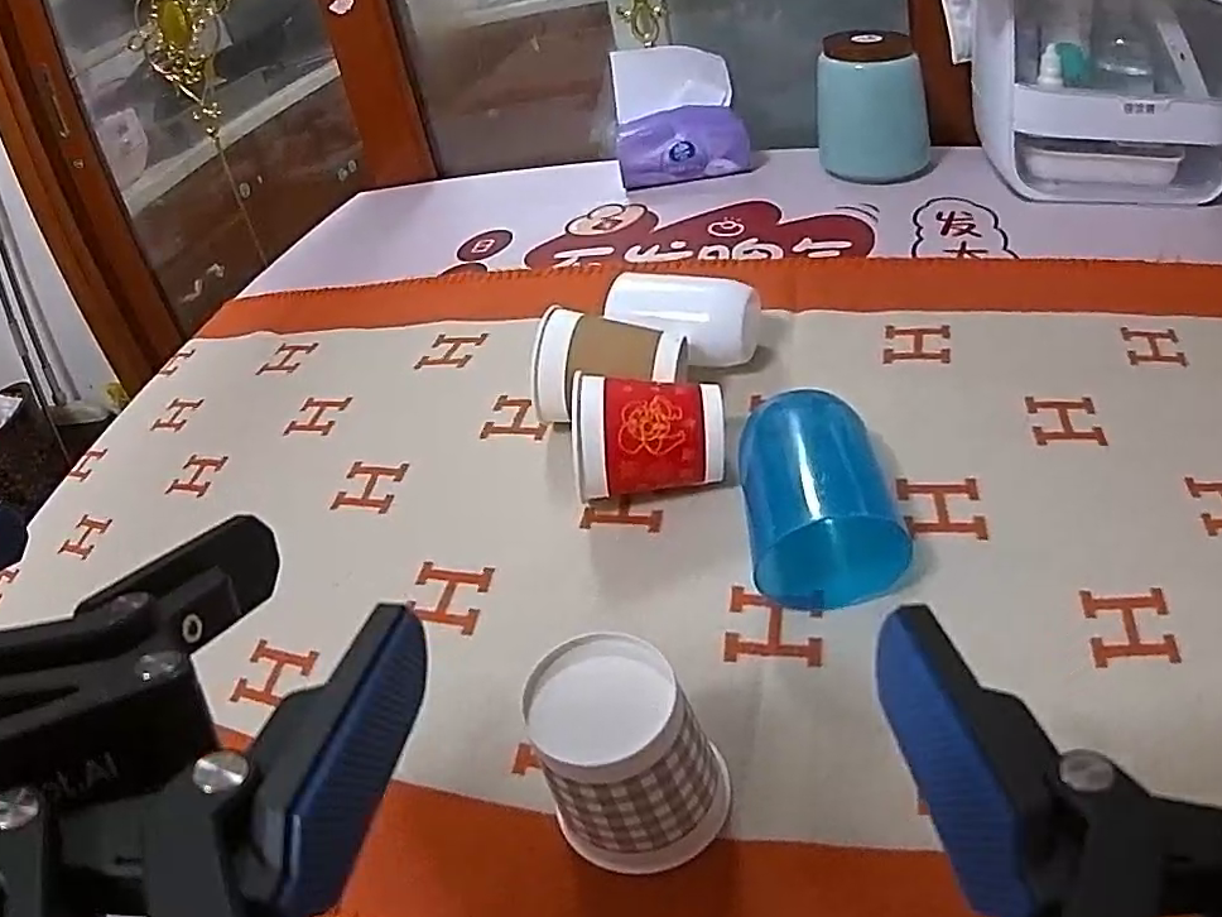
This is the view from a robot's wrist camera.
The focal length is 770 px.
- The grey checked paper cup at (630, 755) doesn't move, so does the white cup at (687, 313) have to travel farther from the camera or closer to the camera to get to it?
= closer
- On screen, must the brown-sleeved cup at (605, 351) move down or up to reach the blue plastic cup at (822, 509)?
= down
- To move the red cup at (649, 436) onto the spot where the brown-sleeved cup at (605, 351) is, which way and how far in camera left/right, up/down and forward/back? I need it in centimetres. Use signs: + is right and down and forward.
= [-2.6, -4.7, +5.4]
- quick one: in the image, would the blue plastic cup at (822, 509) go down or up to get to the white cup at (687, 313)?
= up
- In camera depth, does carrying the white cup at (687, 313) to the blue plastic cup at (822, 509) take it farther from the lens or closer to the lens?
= closer
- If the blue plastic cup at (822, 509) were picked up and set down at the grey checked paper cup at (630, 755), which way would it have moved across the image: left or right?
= left
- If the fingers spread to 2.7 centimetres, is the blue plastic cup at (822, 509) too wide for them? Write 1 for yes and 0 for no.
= 1
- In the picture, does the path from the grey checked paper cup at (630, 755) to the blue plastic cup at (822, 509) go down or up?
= up
